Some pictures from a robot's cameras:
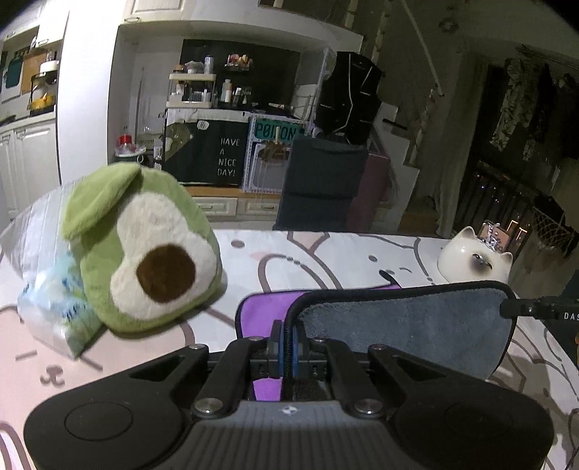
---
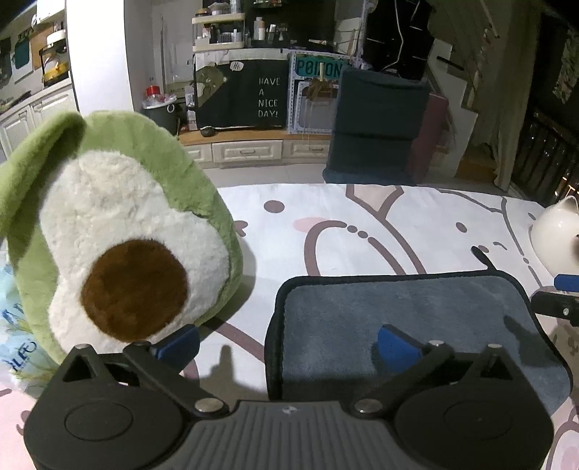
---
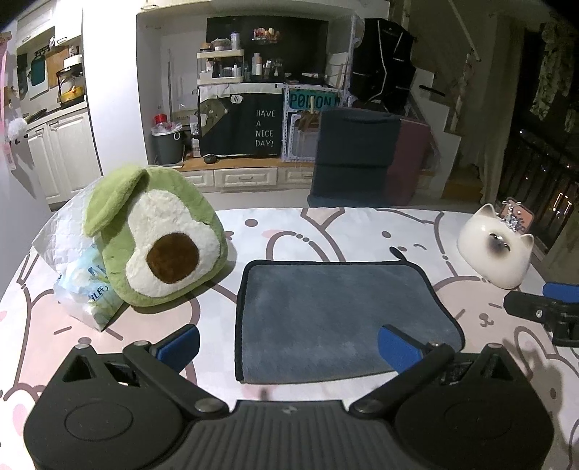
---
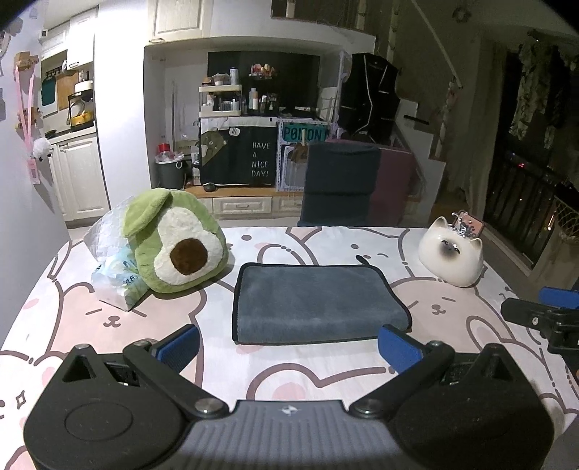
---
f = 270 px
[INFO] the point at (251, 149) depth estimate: 1.96 metres
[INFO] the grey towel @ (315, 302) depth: 0.46 metres
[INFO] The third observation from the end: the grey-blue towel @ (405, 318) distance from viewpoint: 0.21 metres
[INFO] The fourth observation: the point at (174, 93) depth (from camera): 1.85 metres
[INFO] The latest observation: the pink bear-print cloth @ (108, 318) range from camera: 0.40 metres
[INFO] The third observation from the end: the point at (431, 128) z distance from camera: 1.48 metres
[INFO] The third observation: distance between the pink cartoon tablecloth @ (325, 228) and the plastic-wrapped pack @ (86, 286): 0.41 metres
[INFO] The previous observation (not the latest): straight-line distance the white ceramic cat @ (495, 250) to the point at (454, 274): 0.10 metres
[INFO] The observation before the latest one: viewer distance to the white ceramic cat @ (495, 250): 0.39 metres
